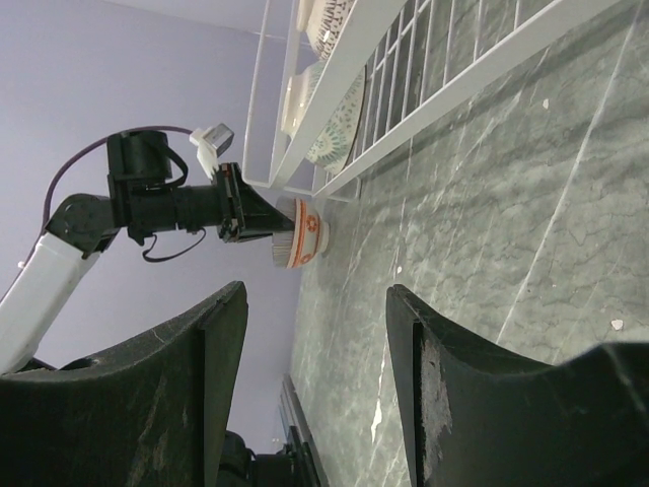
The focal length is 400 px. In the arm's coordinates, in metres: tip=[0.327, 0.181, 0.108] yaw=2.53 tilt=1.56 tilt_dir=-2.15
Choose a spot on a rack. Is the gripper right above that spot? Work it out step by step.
Rack: at (379, 30)
Going straight down, the gripper lands at: (552, 316)
Gap right in the picture ~ 0.069 m, ignoring height (the point only appears left of the landing spot because of the viewpoint)
Gap up in the picture ~ 0.060 m
Picture right, in the arm's axes = (cos(yaw), sin(yaw)) = (cos(2.53), sin(2.53)) = (-0.819, 0.574)
Picture up, in the arm's axes = (-sin(yaw), cos(yaw)) = (-0.574, -0.819)
Move = gap right * picture right + gap up * picture up = 0.069 * (-0.819, 0.574) + 0.060 * (-0.574, -0.819) = (-0.091, -0.010) m
Goal = tip + move = (0.327, 0.181) + (-0.091, -0.010) = (0.236, 0.171) m
Length of the move = sqrt((-0.091)**2 + (-0.010)**2) = 0.092 m
Lined up (within 0.02 m)? 0.092 >= 0.02, so no
